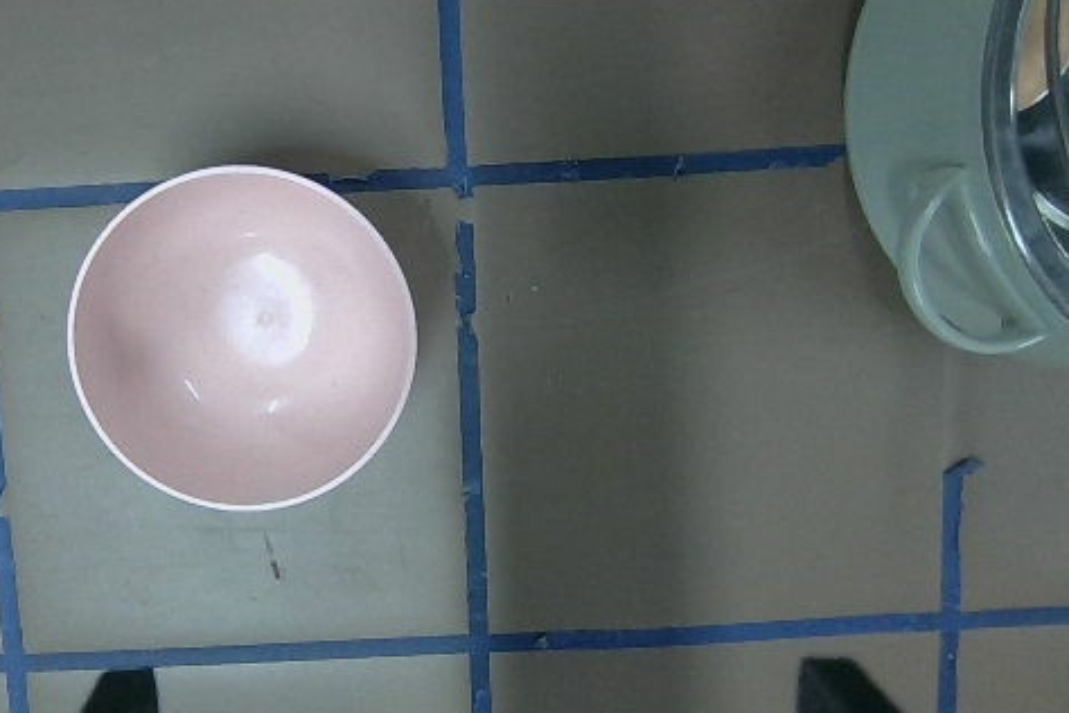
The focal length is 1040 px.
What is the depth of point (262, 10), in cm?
49.0
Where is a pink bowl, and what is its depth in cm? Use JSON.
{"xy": [240, 314], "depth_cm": 50.3}
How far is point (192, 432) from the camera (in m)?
0.49
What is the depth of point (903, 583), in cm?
52.5
